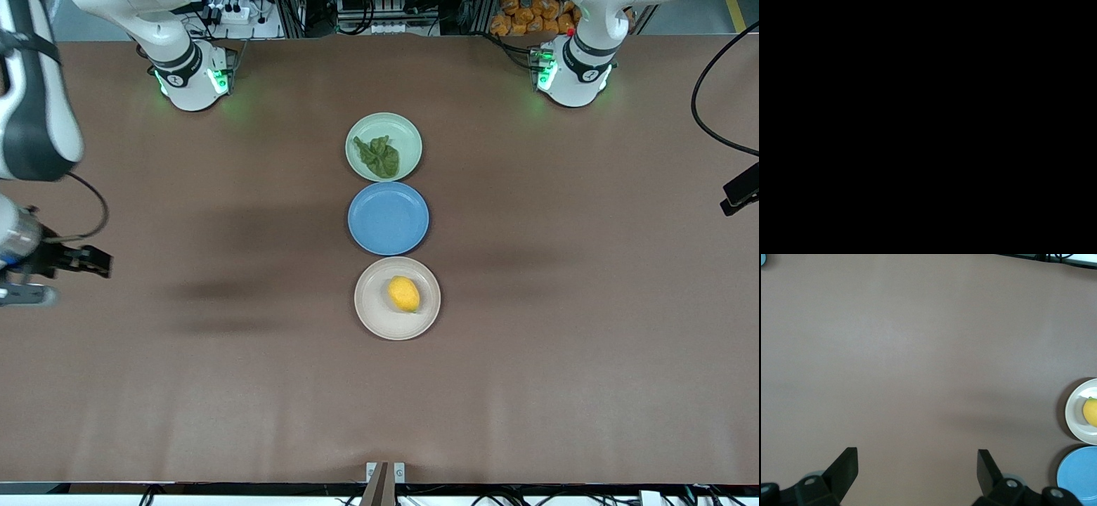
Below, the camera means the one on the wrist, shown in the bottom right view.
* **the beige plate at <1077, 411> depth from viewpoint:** 59.8 centimeters
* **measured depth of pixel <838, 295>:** 61.0 centimeters
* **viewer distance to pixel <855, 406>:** 63.3 centimeters
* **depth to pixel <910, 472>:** 64.3 centimeters
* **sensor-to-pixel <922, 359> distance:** 61.5 centimeters
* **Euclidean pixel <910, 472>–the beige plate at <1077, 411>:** 54.1 centimeters
